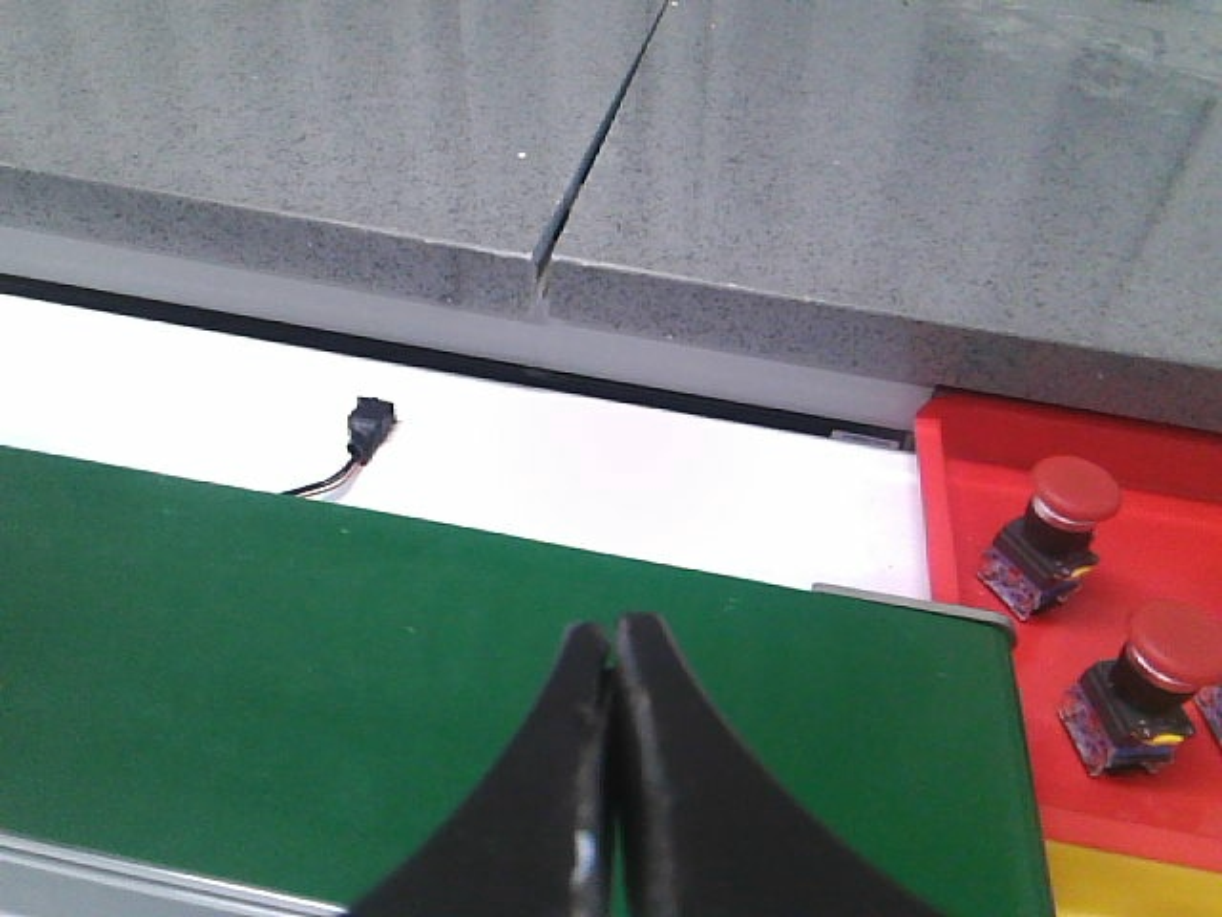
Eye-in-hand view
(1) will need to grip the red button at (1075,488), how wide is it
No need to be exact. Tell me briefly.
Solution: I'd say 35 mm.
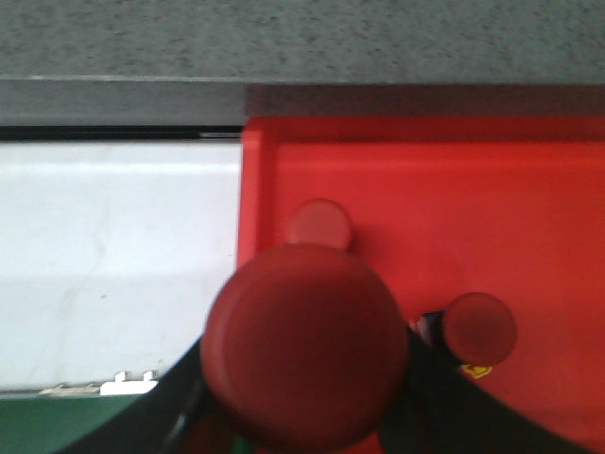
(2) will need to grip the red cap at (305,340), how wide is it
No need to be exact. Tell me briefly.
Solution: I'd say 35 mm.
